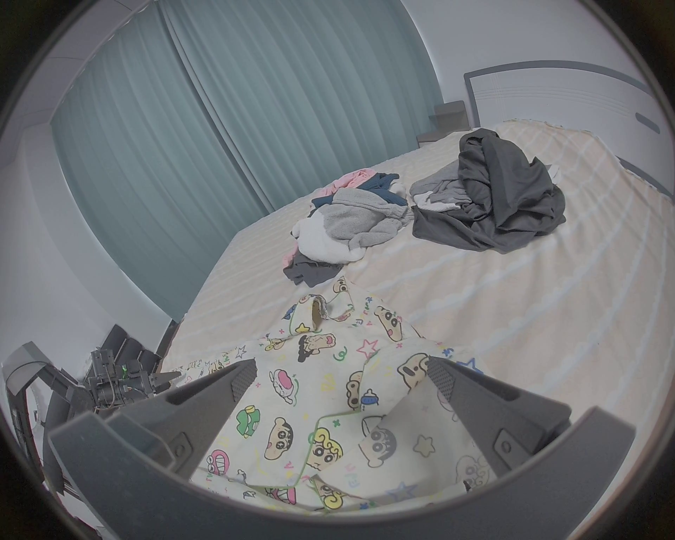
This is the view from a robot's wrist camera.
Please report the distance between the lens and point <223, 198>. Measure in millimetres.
1176

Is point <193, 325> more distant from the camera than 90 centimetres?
no

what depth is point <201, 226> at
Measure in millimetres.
1242

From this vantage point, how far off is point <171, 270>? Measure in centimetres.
133.5

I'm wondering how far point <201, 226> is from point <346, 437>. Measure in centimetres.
164.6

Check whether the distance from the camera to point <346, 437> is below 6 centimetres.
no

